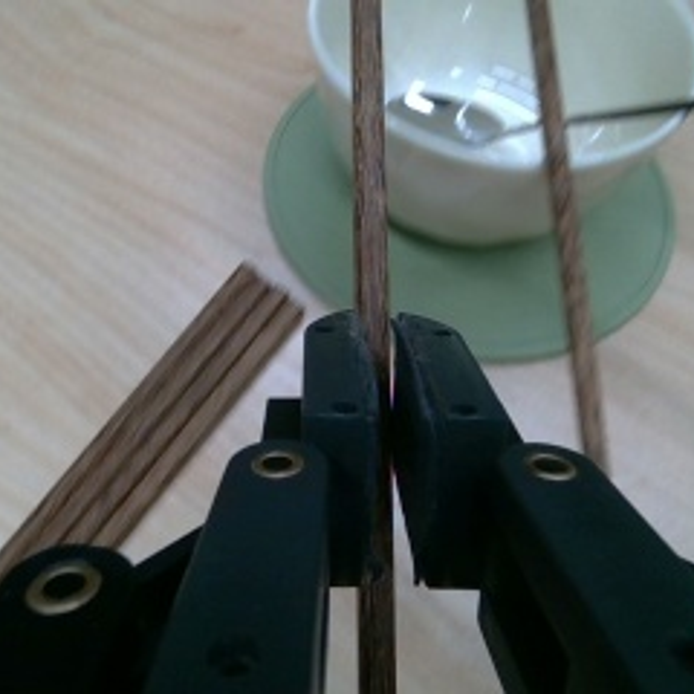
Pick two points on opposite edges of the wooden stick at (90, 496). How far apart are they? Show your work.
Actual size: about 2.7 cm
Edge pixels: (63, 474), (130, 530)
Apparent size = sqrt((130 - 63)^2 + (530 - 474)^2) = 87 px
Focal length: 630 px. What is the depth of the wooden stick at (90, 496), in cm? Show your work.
Depth = focal length * actual size / apparent size = 630 * 2.7 / 87 = 19.6 cm
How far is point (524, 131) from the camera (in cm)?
23.5
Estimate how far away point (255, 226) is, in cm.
23.9
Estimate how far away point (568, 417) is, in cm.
20.6
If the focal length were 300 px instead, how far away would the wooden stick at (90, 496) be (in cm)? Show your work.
Depth = focal length * actual size / apparent size = 300 * 2.7 / 87 = 9.3 cm
